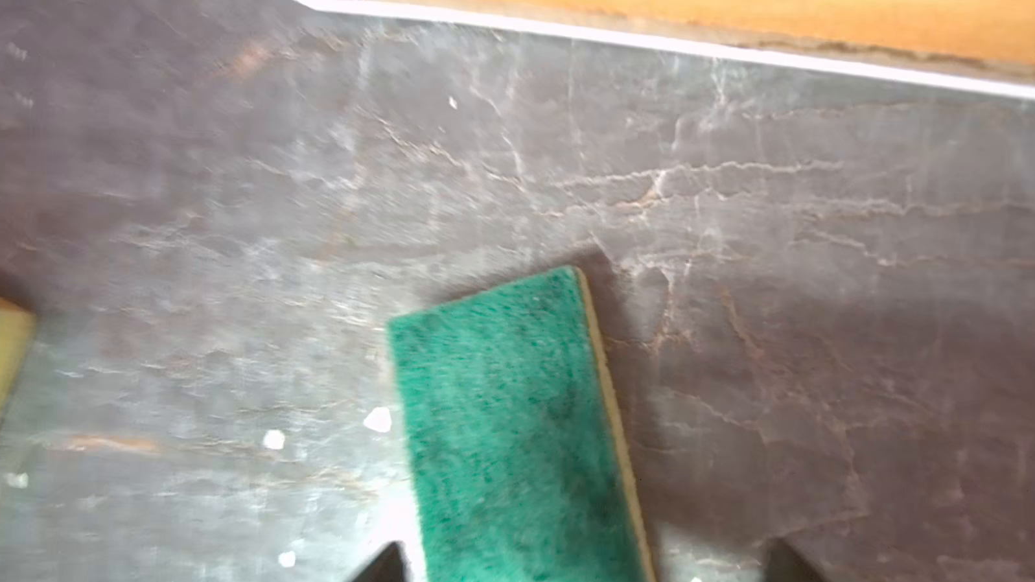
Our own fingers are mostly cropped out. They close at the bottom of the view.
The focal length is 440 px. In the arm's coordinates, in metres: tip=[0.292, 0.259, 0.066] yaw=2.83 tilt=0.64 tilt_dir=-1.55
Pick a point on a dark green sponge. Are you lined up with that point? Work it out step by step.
Dark green sponge: at (529, 481)
Spot straight below the gripper: (604, 517)
Offset right in the picture ≈ -0.024 m
Offset up in the picture ≈ 0.009 m
Picture right, in the arm's axes = (cos(yaw), sin(yaw)) = (cos(2.83), sin(2.83)) = (-0.952, 0.307)
Picture up, in the arm's axes = (-sin(yaw), cos(yaw)) = (-0.307, -0.952)
Move = offset right * picture right + offset up * picture up = -0.024 * (-0.952, 0.307) + 0.009 * (-0.307, -0.952) = (0.020, -0.016) m
Goal = tip + move = (0.292, 0.259) + (0.020, -0.016) = (0.312, 0.243) m
Distance to move = sqrt(0.020^2 + (-0.016)^2) = 0.026 m
Lined up (within 0.02 m)? 0.026 >= 0.02, so no
